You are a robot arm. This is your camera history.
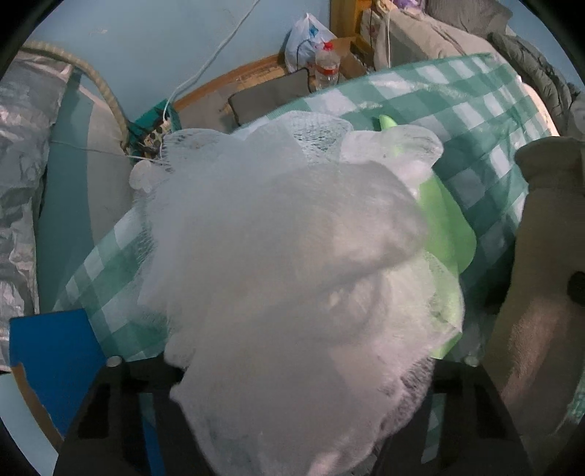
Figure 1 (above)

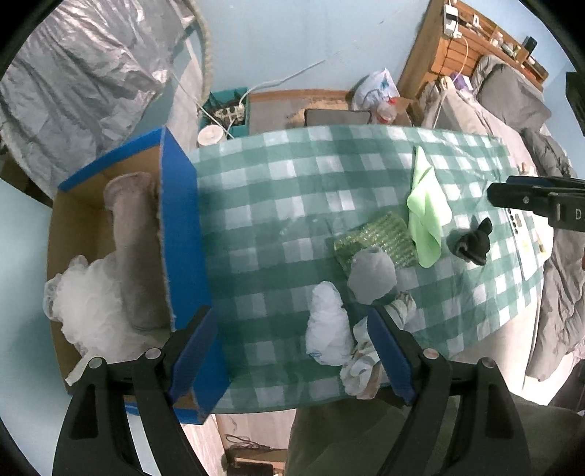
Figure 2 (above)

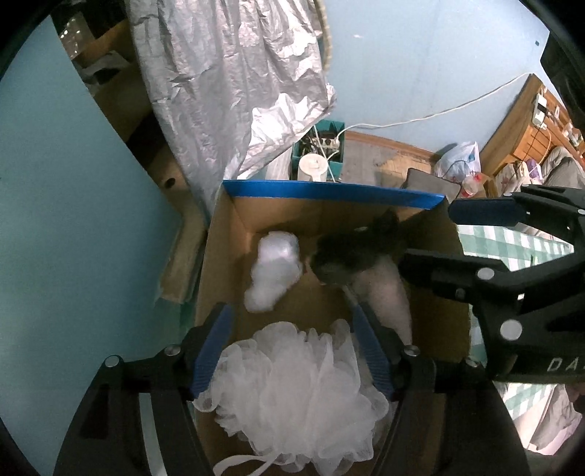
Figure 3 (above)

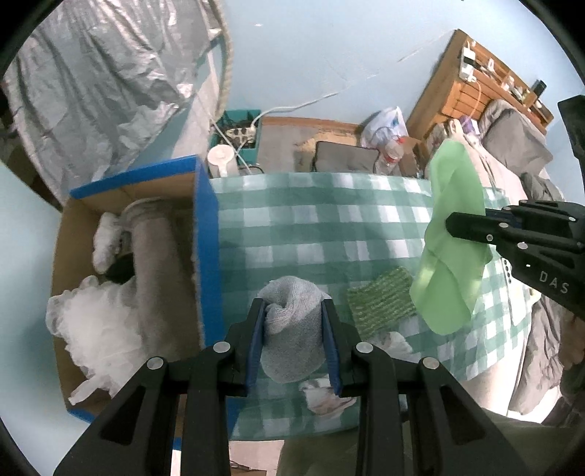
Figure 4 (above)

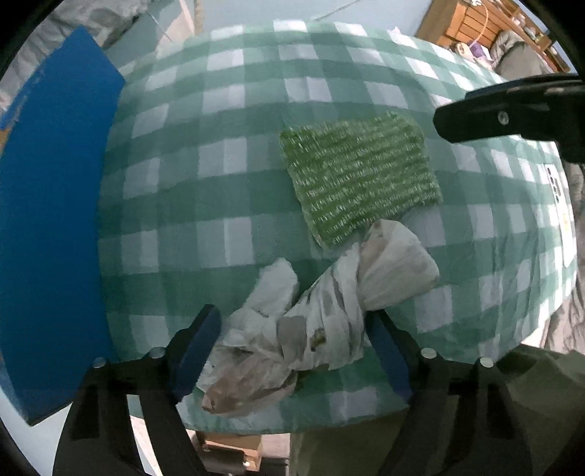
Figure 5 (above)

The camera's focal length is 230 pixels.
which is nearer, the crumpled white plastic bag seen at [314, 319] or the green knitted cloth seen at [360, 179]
the crumpled white plastic bag

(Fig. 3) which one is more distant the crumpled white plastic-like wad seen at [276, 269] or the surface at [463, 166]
the surface at [463, 166]

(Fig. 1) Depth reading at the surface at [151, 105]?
around 0.81 meters

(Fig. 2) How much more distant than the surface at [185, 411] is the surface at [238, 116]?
around 0.90 meters

